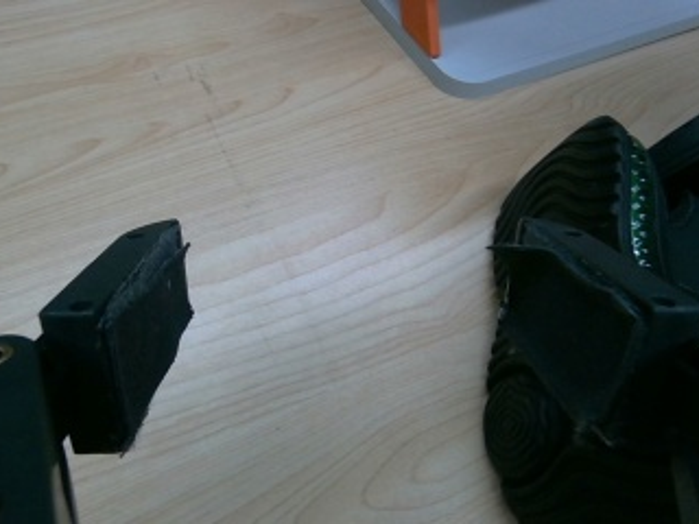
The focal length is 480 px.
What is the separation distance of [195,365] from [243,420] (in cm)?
3.2

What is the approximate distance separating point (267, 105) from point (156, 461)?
0.666ft

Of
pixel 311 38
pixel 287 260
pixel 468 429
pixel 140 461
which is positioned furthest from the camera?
pixel 311 38

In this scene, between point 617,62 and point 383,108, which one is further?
point 617,62

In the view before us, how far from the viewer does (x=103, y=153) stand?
0.827ft

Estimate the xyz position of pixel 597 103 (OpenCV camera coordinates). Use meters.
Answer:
(0.157, -0.101, 0.313)

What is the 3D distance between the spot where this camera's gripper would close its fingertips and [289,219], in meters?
0.14

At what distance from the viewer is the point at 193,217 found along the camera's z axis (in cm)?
23.7

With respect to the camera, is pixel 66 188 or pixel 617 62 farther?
pixel 617 62

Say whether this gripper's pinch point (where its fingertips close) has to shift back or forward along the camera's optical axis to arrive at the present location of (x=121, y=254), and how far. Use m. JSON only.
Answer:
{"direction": "back", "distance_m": 0.019}

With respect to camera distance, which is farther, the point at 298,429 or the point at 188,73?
the point at 188,73

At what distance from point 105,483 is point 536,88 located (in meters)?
0.32

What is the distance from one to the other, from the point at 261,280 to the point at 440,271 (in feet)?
0.28

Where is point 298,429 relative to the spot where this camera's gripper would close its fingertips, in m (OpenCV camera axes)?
(-0.018, 0.072, 0.082)

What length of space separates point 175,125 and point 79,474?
0.19 meters

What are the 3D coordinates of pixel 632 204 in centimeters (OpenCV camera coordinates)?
(10.4, -2.1, 18.2)

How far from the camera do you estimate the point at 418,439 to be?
0.19 meters

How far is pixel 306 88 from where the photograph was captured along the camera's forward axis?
0.964ft

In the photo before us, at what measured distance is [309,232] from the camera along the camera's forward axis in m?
0.24

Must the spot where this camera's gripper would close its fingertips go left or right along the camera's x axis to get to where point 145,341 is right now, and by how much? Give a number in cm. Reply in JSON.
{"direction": "left", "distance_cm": 3.5}

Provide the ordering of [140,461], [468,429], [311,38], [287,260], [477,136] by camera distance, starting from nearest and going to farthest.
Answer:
1. [140,461]
2. [468,429]
3. [287,260]
4. [477,136]
5. [311,38]

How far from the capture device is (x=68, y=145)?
25.3 centimetres

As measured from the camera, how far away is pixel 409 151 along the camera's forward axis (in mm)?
274

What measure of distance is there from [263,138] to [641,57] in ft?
0.89

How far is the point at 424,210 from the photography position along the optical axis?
25.4cm

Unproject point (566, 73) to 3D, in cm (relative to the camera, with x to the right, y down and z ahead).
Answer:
(14.4, -12.6, 32.6)

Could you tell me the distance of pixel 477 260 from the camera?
0.789ft
